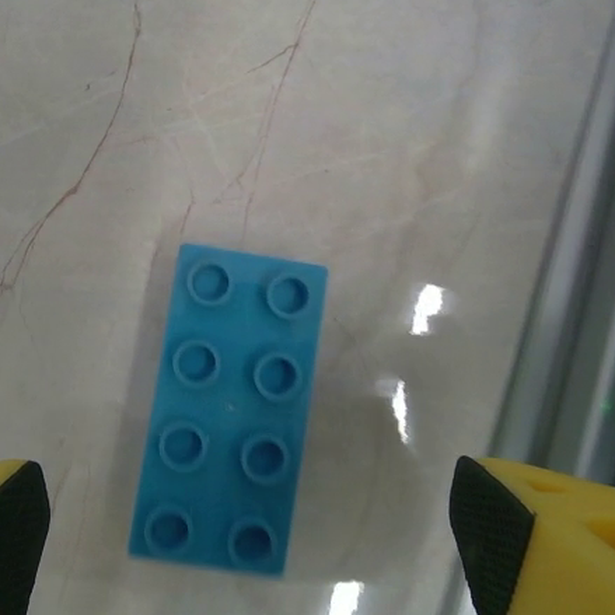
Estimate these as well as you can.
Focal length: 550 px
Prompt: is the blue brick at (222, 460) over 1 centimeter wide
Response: yes

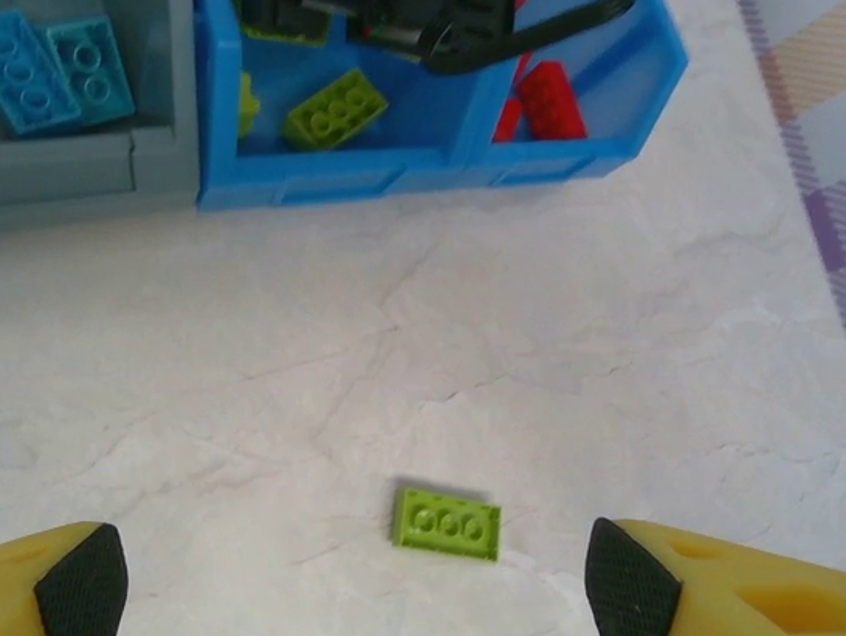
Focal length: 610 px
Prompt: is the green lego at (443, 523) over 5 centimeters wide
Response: no

